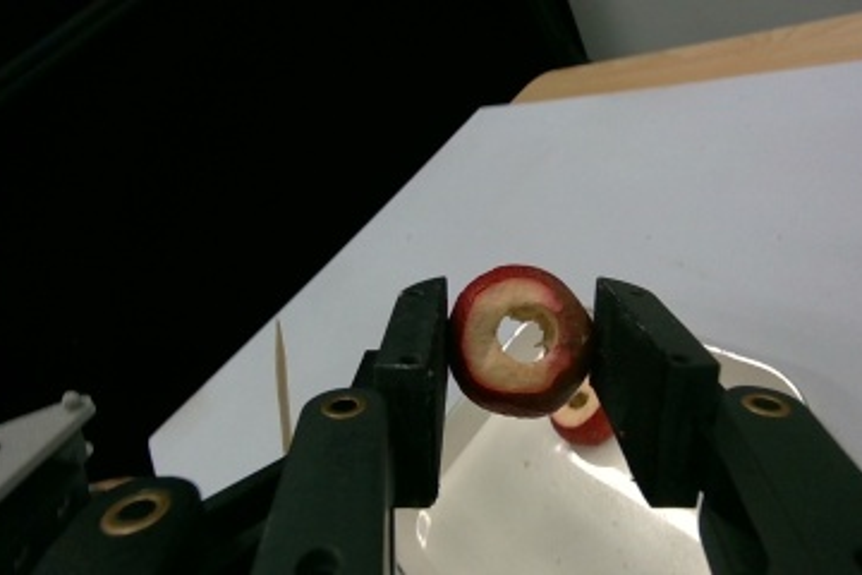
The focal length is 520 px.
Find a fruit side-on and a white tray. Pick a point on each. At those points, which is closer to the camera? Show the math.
Fruit side-on: at (516, 389), depth ≈ 9.2 cm
White tray: at (537, 511), depth ≈ 22.3 cm
Compare the depths: 9.2 < 22.3
Closer to the camera: fruit side-on
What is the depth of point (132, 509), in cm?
5.6
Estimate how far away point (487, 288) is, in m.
0.095
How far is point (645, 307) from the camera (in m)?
0.088
